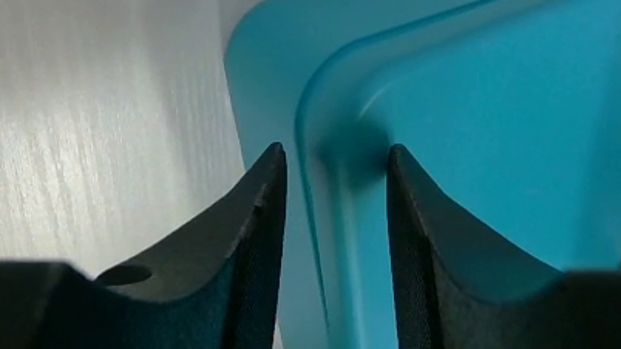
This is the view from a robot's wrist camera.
My fingers vs the teal box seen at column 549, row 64: how far apart, left to right?
Approximately 6 cm to the right.
